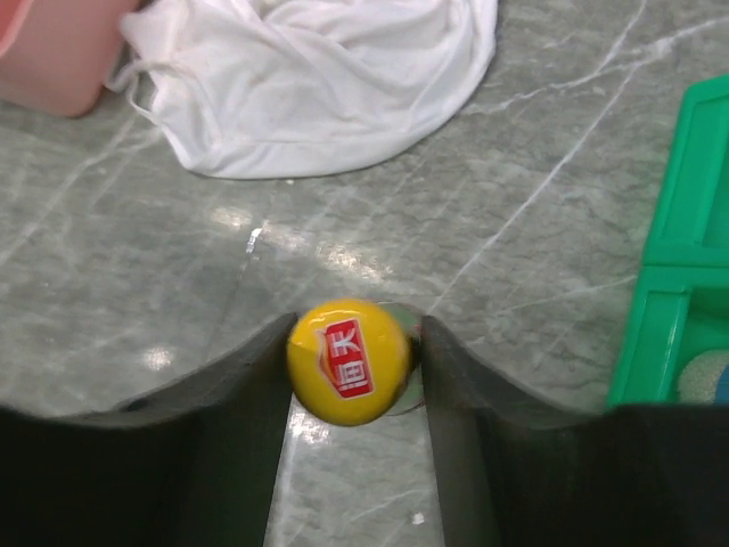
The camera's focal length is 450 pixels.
Please determine how far apart the surface at (396, 385) and the surface at (600, 369) are.
Answer:
21.6 centimeters.
So is the surface at (141, 158) further from the camera than 80 centimeters, would you say? Yes or no?
Answer:
No.
Which has the larger depth value, the surface at (257, 457) or the surface at (235, 180)?
Answer:
The surface at (235, 180).
How far back from the lens is the surface at (396, 385)?
Answer:
11.7 centimeters.
What's the z-distance of the surface at (455, 198) from the camera?
Answer:
31.3 centimeters.
